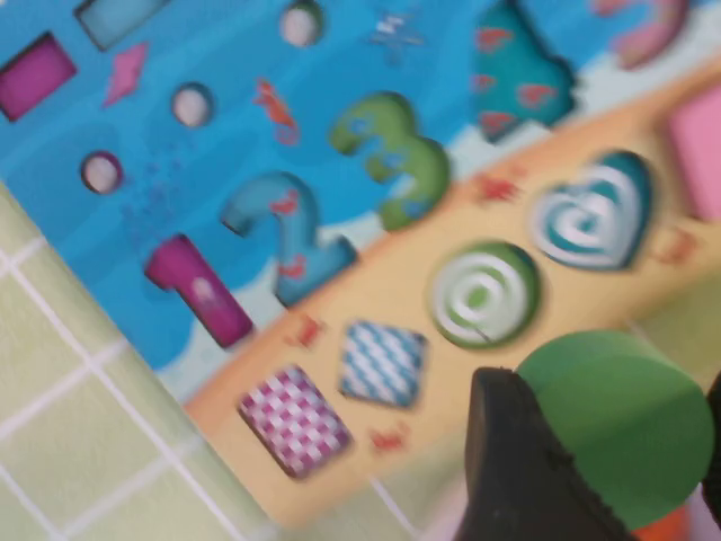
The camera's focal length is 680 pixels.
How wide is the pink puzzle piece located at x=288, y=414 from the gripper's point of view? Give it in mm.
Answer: 33 mm or so.
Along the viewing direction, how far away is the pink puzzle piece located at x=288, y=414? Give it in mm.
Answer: I'd say 220 mm.
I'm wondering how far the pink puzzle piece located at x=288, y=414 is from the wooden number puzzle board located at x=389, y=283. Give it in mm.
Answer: About 54 mm.
